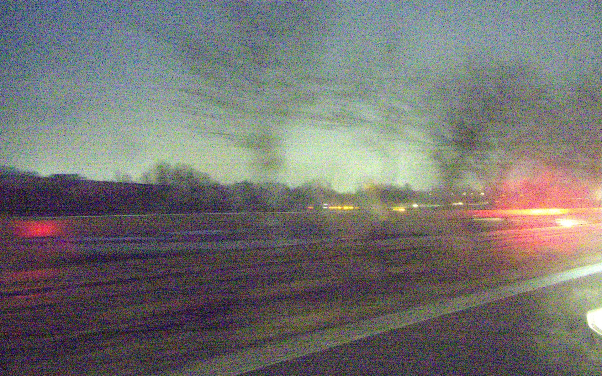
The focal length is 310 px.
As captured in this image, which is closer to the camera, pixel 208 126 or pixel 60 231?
pixel 60 231

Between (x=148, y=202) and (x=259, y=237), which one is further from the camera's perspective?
(x=148, y=202)

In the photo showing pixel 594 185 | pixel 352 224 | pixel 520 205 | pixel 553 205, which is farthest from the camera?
pixel 594 185

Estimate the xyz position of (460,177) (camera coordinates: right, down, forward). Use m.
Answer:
(6.74, -0.53, 13.26)

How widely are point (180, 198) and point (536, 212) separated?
5991 cm

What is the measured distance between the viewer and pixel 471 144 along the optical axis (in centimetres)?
1316

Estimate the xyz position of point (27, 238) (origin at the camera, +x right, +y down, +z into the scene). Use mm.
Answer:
(-2444, 413, 2738)

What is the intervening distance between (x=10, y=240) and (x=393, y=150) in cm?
1033

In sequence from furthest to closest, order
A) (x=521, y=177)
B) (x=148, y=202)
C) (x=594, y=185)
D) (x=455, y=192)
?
(x=148, y=202), (x=594, y=185), (x=521, y=177), (x=455, y=192)

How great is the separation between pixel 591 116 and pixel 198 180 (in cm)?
5054

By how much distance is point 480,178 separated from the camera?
18165 millimetres

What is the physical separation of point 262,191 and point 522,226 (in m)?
6.35

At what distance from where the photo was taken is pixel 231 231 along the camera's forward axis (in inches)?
145

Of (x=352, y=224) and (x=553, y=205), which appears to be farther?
(x=553, y=205)

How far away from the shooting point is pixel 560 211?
799cm

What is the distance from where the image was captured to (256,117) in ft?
28.0

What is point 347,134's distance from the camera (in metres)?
11.8

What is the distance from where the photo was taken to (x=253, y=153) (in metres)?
8.49

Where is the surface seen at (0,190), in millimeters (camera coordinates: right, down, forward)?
(-65043, 69, 66329)

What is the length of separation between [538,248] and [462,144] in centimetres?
624

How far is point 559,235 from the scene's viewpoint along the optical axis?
301 inches

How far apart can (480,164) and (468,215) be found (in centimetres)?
1322

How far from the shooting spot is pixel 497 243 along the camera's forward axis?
6.25 meters
